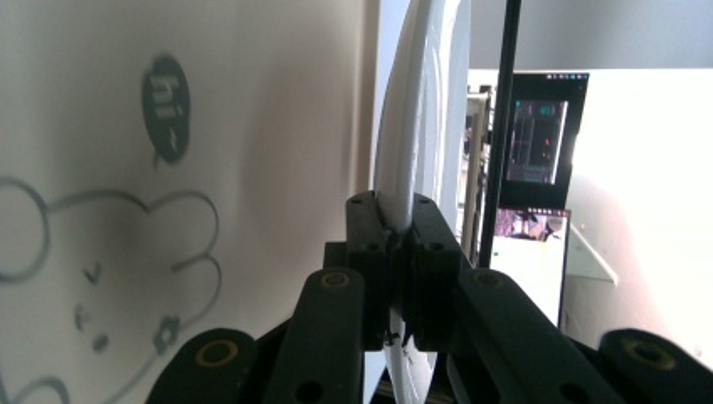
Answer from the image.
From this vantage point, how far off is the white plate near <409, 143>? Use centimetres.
9.1

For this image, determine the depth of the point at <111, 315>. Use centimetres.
10.3

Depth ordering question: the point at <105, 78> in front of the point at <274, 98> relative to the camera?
yes

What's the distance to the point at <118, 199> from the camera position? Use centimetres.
10.1

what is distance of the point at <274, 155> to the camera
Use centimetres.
17.0

